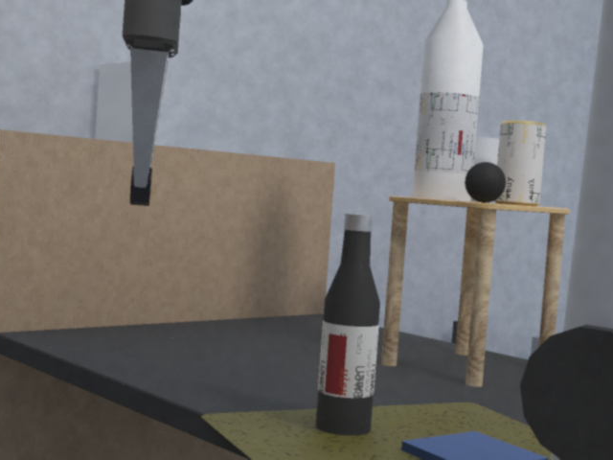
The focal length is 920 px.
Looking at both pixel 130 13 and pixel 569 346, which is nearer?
pixel 569 346

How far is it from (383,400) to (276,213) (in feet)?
2.28

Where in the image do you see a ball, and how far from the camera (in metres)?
(485, 182), 1.235 metres

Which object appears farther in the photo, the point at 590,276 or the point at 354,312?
the point at 354,312

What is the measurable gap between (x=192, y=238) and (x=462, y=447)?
0.84m

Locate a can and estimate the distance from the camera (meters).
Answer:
(521, 161), 1.311 meters

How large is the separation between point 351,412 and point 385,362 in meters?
0.41

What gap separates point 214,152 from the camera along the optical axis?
165.9 centimetres

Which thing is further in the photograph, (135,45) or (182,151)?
(182,151)

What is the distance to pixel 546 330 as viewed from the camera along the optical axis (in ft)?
4.55

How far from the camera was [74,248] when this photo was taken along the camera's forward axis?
1.49 metres

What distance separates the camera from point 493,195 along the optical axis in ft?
4.08

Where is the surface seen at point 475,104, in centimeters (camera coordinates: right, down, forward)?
(24.8, -18.4, 134.0)

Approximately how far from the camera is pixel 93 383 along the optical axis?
119.0 centimetres

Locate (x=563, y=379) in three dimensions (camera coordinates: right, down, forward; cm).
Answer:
(16.0, 9.3, 56.5)

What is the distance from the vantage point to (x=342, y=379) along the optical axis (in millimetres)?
956

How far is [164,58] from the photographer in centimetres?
77.4

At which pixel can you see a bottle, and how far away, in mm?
[447,105], 1323 mm

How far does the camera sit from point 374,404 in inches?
43.61

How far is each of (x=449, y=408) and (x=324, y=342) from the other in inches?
9.06
